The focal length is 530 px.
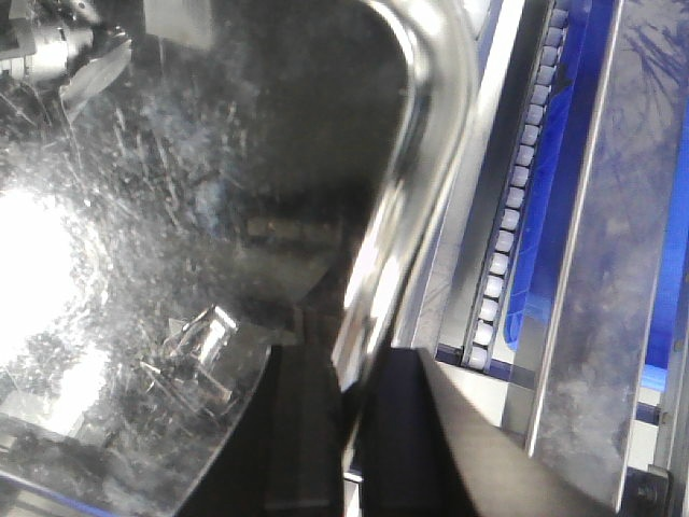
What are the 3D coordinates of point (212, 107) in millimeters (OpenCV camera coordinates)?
(-40, -41, 163)

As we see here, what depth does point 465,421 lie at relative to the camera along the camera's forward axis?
0.086m

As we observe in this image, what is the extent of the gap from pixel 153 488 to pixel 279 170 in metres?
0.130

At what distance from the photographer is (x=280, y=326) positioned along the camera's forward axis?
166 mm

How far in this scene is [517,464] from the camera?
7.2 centimetres

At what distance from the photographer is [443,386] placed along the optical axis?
0.098 meters

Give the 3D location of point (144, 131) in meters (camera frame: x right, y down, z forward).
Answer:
(-0.063, -0.034, 0.168)

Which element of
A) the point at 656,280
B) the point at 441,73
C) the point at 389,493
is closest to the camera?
the point at 389,493

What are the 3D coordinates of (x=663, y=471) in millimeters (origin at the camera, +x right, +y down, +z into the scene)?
(149, 108, 250)

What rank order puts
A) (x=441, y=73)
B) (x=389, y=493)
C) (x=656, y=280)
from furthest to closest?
1. (x=656, y=280)
2. (x=441, y=73)
3. (x=389, y=493)

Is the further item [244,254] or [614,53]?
[614,53]

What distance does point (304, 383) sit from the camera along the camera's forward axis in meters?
0.095

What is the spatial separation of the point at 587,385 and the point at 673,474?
0.079 meters

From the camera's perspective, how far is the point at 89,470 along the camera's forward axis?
20.1 cm

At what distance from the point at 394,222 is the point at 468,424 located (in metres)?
0.075

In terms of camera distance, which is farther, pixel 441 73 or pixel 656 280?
pixel 656 280

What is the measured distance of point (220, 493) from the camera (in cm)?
7.3

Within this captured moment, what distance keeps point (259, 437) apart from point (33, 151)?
13.9 cm

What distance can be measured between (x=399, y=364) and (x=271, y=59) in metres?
0.098

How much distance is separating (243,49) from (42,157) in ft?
0.248

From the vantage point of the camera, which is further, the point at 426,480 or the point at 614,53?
the point at 614,53

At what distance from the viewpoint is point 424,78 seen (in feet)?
0.494

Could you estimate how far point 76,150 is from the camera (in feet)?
0.562
